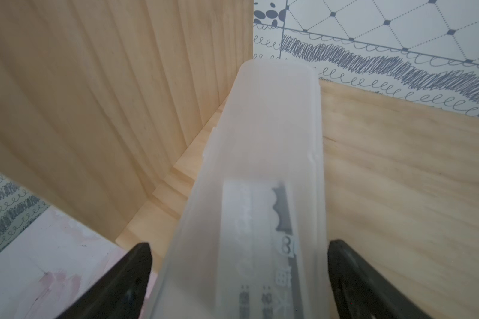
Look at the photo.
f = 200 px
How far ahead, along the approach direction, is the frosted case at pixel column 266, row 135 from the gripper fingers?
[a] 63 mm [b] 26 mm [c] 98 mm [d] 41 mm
[a] 63 mm
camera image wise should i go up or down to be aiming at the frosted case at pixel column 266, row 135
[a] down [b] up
[b] up
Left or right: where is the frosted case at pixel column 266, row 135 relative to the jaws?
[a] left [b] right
[b] right
